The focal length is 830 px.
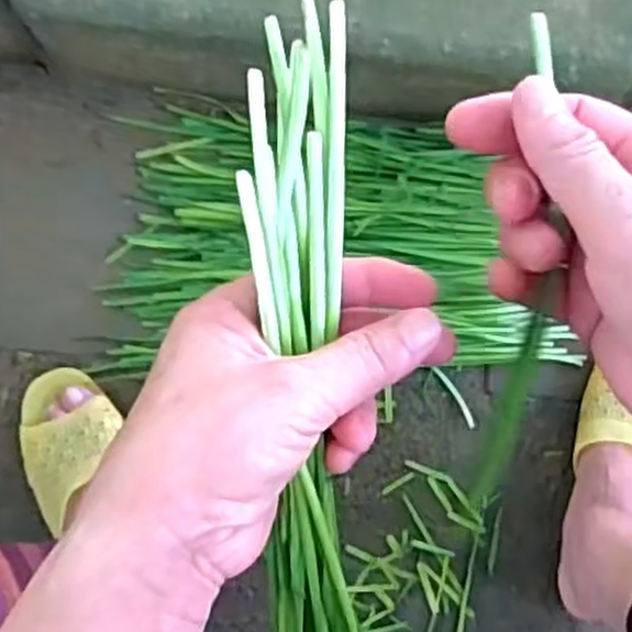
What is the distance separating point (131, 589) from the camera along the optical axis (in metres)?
0.24

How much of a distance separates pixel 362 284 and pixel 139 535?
12.7 cm

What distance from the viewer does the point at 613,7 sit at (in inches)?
26.92

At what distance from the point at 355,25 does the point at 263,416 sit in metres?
0.52

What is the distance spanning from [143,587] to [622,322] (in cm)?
16.7

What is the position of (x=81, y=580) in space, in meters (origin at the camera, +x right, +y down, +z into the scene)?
(-0.066, 0.077, 0.242)

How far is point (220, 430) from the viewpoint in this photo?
0.25m

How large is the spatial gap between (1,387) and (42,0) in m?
0.33

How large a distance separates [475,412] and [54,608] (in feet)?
1.88

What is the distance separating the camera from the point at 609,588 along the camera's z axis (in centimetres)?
61.5

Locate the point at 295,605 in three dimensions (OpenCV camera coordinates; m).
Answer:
(-0.008, 0.120, 0.335)

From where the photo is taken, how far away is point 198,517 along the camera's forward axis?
0.816 ft

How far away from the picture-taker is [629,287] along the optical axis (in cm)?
24.7

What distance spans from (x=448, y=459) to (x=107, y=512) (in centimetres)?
55.7

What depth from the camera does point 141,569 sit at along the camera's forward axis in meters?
0.24

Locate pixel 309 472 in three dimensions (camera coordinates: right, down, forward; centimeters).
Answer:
(-0.2, 5.9, 30.7)

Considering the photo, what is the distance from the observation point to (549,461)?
29.60 inches

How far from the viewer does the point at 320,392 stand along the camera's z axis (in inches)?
10.41
